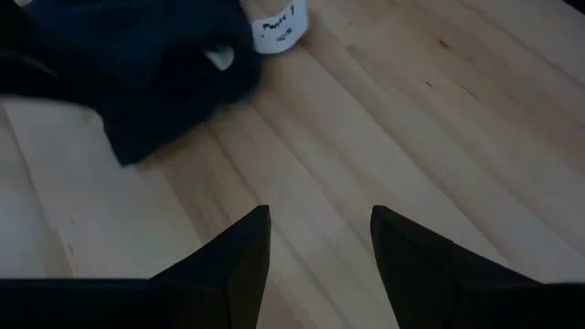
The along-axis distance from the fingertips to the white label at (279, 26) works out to 0.15 m.
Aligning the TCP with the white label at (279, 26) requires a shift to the left.
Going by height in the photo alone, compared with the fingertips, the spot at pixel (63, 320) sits lower.
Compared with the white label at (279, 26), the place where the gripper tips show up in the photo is lower.
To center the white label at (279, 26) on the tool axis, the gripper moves 0.02 m left and 0.08 m up.
